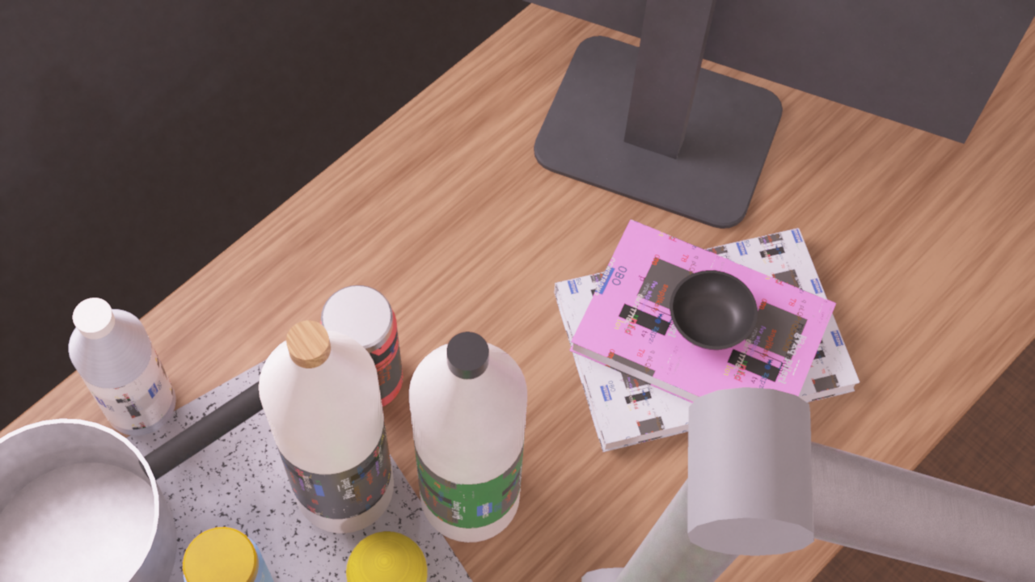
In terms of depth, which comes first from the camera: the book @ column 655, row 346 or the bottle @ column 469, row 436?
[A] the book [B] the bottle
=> B
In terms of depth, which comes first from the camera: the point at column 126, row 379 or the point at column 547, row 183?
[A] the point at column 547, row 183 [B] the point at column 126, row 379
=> B
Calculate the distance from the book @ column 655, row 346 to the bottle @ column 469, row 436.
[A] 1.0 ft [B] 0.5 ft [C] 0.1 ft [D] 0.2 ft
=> A
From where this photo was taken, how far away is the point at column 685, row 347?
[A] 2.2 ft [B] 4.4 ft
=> B
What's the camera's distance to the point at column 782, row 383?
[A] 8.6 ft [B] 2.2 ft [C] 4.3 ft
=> C
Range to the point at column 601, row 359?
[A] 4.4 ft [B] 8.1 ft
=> A
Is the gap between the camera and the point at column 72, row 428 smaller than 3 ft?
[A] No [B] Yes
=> A
